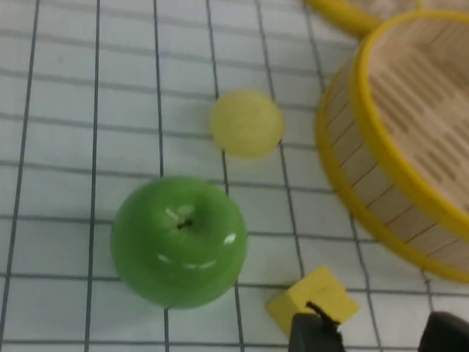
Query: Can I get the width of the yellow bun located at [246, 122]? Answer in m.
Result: roughly 0.053 m
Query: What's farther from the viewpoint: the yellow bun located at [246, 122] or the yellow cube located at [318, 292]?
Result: the yellow bun
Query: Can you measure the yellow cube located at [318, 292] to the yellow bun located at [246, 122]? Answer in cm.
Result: roughly 13.0 cm
